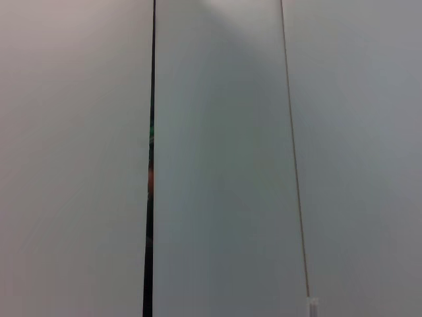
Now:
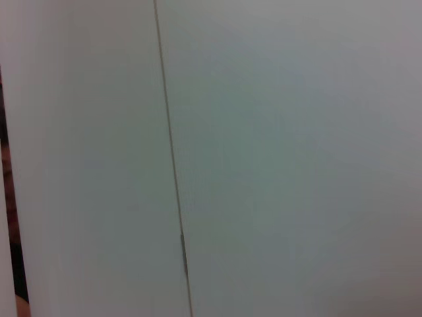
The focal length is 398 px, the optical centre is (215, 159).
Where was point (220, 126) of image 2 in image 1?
[356, 251]
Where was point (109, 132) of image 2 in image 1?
[245, 244]
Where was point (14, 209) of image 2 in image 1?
[150, 305]
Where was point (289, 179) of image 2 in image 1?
out of view
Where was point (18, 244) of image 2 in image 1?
out of view
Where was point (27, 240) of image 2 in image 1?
out of view
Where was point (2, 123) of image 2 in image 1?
[149, 225]
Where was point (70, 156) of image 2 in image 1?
[207, 262]
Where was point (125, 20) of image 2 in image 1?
[266, 150]
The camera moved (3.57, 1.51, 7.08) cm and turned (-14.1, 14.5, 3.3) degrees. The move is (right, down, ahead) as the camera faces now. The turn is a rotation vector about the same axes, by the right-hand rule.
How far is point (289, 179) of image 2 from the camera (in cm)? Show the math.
Match in image 1: out of view, so can't triangulate
Estimated depth ≈ 38.0 cm
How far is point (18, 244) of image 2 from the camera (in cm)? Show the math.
Match in image 1: out of view, so can't triangulate
Estimated depth ≈ 71.2 cm
